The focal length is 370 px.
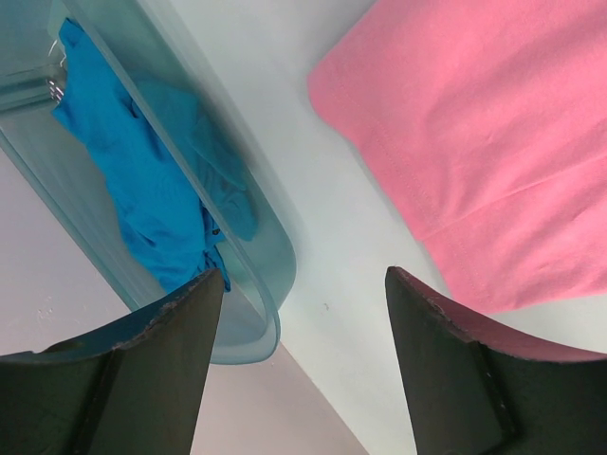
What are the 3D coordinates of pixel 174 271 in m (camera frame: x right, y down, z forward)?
(-0.142, 0.044, 0.395)

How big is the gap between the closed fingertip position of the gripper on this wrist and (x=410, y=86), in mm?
121

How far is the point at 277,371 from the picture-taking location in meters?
0.514

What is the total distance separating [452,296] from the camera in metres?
0.255

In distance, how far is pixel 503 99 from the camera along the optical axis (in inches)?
7.06

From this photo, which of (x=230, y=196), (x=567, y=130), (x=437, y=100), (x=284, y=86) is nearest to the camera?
(x=567, y=130)

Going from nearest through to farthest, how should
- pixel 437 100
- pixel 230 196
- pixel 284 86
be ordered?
1. pixel 437 100
2. pixel 284 86
3. pixel 230 196

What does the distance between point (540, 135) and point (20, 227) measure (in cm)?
45.4

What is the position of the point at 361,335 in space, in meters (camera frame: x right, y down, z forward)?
(0.051, 0.097, 0.345)

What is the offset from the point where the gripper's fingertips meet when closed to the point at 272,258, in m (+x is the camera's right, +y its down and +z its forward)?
(-0.028, 0.007, 0.175)

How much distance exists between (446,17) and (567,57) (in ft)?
0.182

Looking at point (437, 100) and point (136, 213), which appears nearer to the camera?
point (437, 100)

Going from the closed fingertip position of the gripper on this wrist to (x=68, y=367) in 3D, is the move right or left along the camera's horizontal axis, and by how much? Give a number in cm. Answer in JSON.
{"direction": "left", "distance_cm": 3.3}

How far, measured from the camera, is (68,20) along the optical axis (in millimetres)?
321

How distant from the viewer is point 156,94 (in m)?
0.282

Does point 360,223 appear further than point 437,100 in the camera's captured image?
Yes

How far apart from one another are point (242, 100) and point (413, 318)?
0.220 m

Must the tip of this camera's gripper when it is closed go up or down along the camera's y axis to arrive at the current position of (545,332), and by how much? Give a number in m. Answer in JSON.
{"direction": "down", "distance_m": 0.049}

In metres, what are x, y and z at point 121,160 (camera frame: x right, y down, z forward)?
(-0.165, -0.062, 0.329)

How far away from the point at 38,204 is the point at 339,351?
354 mm

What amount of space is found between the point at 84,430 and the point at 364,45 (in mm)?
202

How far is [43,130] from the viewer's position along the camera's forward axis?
0.399m

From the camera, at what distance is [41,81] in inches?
15.36

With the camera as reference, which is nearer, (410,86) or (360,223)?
(410,86)

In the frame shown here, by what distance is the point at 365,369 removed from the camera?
1.214 ft

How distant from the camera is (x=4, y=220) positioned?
0.368 meters

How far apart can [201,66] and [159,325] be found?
24.6cm
